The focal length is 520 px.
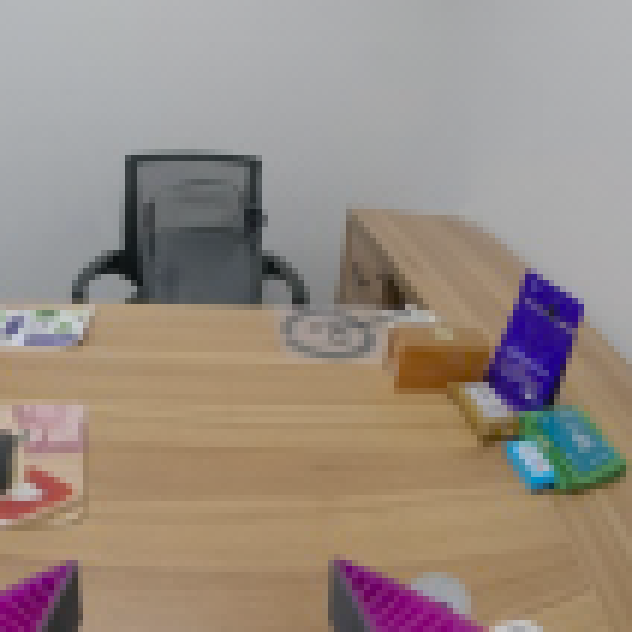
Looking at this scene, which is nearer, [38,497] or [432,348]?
[38,497]

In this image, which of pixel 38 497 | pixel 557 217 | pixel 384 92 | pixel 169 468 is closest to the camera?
pixel 38 497

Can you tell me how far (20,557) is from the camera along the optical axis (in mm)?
407

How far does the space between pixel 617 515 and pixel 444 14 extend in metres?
1.906

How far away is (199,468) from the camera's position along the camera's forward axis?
1.868ft

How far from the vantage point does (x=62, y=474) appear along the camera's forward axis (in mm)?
515

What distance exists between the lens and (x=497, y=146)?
159.4cm

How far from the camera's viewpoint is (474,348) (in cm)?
77.6

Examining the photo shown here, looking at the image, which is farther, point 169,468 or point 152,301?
point 152,301

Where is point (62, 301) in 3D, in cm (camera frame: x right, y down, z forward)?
(-104.0, -8.0, 198.9)

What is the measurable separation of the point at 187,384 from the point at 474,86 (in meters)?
1.568

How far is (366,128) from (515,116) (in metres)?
0.664

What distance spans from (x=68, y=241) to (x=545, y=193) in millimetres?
1716

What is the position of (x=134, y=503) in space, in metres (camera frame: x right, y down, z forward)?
(-0.188, 0.199, 0.504)

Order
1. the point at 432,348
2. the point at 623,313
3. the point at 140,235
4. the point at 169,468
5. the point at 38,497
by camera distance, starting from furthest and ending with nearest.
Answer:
the point at 140,235, the point at 623,313, the point at 432,348, the point at 169,468, the point at 38,497

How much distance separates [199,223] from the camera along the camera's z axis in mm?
1467

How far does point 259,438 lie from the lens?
63.4 centimetres

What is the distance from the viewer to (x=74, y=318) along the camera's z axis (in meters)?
0.829

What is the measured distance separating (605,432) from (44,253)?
1.985 metres

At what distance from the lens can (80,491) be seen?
499 millimetres

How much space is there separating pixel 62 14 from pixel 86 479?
5.749 feet

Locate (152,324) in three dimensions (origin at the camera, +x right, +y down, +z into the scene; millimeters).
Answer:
(-273, 12, 847)

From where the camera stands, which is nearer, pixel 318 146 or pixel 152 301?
pixel 152 301
